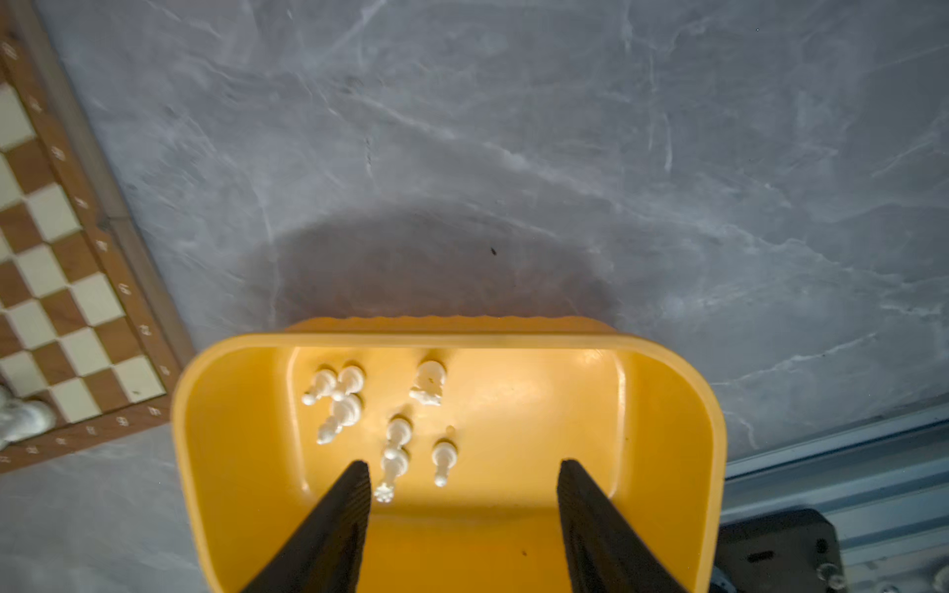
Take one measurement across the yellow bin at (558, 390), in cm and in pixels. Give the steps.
Real size ≈ 24.4 cm
Edge pixels: (177, 455), (725, 455)
Size in pixels = 725 - 177 = 548 px
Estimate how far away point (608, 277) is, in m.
0.19
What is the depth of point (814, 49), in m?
0.16
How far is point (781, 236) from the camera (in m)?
0.18
